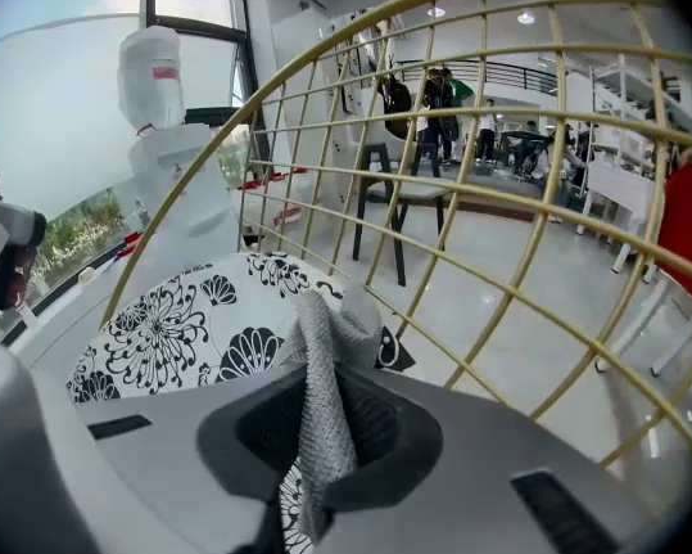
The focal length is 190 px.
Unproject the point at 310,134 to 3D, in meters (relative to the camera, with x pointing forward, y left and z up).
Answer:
(1.376, 0.278, 1.191)

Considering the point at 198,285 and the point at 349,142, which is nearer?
the point at 198,285

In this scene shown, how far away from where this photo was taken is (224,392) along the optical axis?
6.1 centimetres

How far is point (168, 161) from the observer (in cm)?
48.8

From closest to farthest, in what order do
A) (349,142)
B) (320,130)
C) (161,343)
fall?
(161,343), (349,142), (320,130)

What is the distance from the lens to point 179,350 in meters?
0.165

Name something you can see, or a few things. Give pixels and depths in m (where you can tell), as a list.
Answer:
- seat [167,323]: 0.181 m
- grey cloth [330,336]

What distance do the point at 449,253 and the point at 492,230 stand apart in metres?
0.690

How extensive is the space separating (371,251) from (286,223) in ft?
2.170

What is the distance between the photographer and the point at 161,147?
442mm

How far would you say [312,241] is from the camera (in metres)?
1.478

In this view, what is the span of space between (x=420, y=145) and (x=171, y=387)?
4.369 ft

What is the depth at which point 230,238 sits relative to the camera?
0.850 meters

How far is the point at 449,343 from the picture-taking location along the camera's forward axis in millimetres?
694

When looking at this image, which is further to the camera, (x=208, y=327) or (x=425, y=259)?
(x=425, y=259)

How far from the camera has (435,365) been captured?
1.978 ft

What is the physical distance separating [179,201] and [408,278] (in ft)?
3.666

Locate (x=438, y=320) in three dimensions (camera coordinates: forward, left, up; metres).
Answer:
(0.786, -0.391, -0.185)
